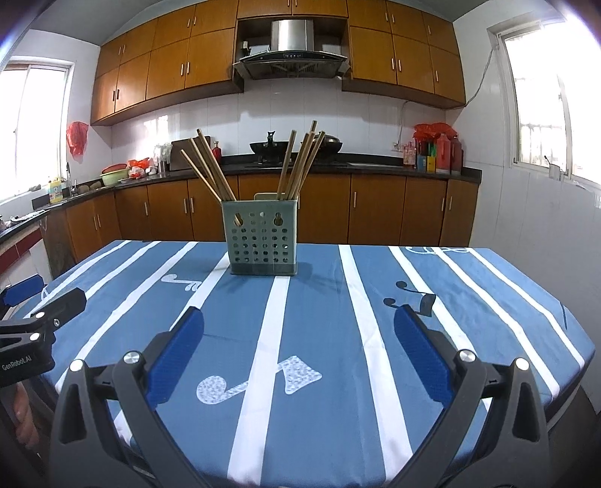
greater camera distance (the point at x=433, y=235, the point at x=374, y=357): The point at x=433, y=235
d(the point at x=126, y=244, the point at x=297, y=316): 0.599 m
the point at x=126, y=244 z distance from camera: 0.571 m
estimated 3D distance, the point at x=238, y=406 to the point at x=374, y=357: 0.164 m
the point at x=238, y=406/the point at x=487, y=207 farther from lens: The point at x=487, y=207
